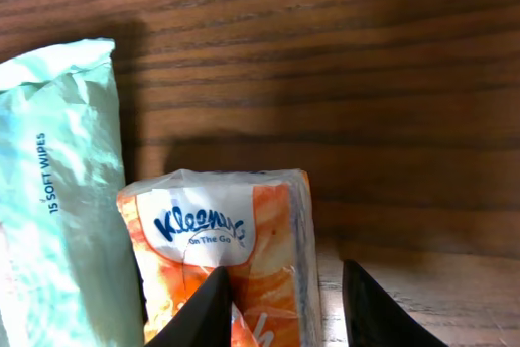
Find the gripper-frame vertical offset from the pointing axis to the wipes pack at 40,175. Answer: Move the gripper 3.5 cm up.
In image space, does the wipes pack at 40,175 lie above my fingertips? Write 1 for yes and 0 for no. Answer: 1.
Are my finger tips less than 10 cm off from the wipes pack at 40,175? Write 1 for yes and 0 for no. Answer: 1
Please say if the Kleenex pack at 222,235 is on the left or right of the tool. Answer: I'm going with left.
